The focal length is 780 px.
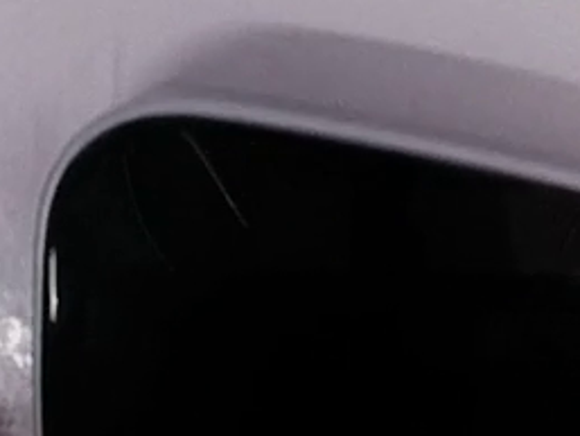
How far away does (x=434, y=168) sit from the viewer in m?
0.061

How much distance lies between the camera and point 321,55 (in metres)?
0.064

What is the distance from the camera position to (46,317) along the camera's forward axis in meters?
0.067

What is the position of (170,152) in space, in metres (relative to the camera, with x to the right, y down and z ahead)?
(-0.010, -0.005, 0.063)

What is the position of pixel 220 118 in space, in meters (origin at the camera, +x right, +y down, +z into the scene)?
(-0.006, -0.008, 0.062)

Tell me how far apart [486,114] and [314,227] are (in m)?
0.017

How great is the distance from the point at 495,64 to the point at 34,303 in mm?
45

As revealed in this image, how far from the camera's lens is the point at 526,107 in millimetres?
64

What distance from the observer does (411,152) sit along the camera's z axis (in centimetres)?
6.1

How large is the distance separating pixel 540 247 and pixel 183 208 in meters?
0.029

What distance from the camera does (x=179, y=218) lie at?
64 mm

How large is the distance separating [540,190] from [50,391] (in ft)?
0.154

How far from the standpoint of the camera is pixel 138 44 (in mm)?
65

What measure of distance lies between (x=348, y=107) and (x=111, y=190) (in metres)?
0.021

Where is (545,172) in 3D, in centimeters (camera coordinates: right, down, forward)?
(2.1, -0.4, 6.2)

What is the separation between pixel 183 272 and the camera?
0.213ft

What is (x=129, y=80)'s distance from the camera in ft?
0.216
